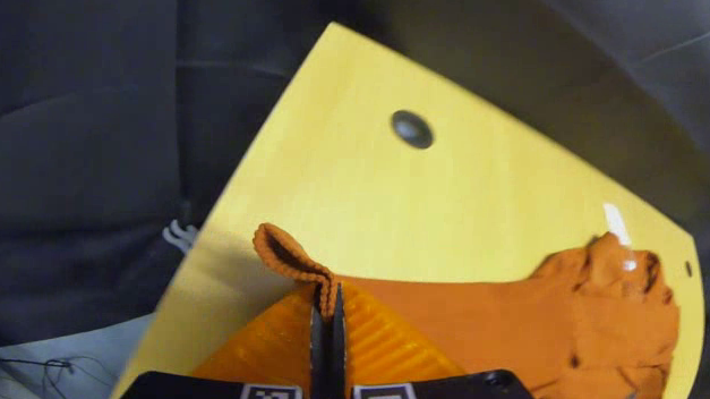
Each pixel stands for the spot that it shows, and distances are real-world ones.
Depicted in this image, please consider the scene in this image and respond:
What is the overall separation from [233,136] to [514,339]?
49.5 centimetres

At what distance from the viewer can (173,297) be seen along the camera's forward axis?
0.188 metres

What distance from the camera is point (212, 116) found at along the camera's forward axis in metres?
0.493

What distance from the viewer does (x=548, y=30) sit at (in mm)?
344

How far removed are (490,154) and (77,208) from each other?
579 millimetres

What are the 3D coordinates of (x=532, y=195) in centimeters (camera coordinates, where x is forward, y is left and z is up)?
(39.3, -20.9, -0.2)

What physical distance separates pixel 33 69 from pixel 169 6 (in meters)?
0.175

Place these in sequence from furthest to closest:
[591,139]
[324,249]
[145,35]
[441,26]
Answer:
[591,139], [441,26], [145,35], [324,249]

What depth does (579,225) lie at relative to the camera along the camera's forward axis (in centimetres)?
40.5

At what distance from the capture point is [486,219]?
34.0 cm

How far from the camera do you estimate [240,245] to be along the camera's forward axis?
22.8cm

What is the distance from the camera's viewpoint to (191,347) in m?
0.178

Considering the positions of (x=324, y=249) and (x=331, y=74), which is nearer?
(x=324, y=249)

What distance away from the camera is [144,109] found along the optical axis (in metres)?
0.398

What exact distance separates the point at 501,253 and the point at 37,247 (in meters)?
0.627

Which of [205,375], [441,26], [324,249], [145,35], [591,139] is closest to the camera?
[205,375]

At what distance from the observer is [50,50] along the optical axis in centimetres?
24.0

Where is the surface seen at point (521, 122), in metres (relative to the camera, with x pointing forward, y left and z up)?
(0.492, -0.252, 0.120)

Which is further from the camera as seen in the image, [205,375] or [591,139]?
[591,139]

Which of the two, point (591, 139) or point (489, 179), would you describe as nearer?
point (489, 179)

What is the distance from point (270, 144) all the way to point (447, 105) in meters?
0.238

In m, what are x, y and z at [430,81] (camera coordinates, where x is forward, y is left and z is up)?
(0.428, -0.098, 0.167)

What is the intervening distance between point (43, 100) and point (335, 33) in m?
0.369
